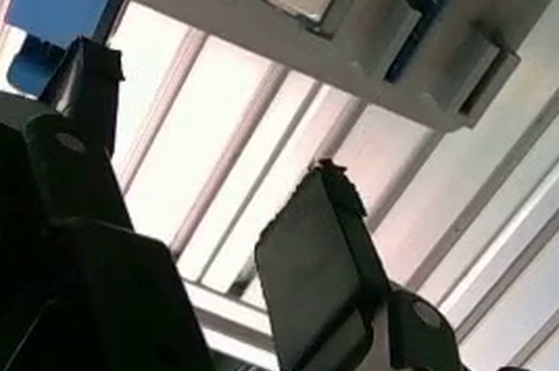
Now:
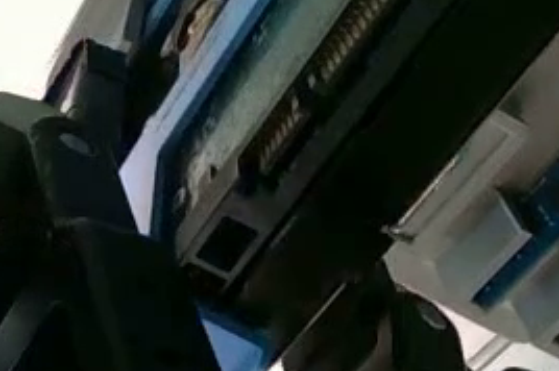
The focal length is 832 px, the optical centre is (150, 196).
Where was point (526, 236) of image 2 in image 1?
[417, 15]
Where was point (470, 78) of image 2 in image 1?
out of view
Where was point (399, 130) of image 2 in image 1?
out of view
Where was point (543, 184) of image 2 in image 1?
out of view
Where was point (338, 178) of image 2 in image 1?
out of view
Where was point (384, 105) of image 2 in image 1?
out of view
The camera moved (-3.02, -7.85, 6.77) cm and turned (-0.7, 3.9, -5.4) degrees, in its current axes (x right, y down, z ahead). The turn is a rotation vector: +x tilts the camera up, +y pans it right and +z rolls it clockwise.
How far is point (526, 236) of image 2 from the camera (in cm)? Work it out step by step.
In image 1: (417, 15)
Lens distortion: small
Corrected for the turn = (417, 15) rotated by (0.7, -3.9, 5.4) degrees = (372, 31)
Parallax in y = 31 − 236 = -205 px
Pixels from centre = 31 − 196 = -165 px
Depth = (focal length × move down − pixels from centre × move ahead) ÷ parallax = (832 × (-7.85) − (-165) × 6.77) ÷ (-205) = (-6531.2 − (-1117.05)) ÷ (-205) = -5414.15 ÷ (-205) = 26.4 cm
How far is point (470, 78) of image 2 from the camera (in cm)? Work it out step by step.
In image 1: out of view, so can't triangulate
Depth by eye ≈ 10.0 cm
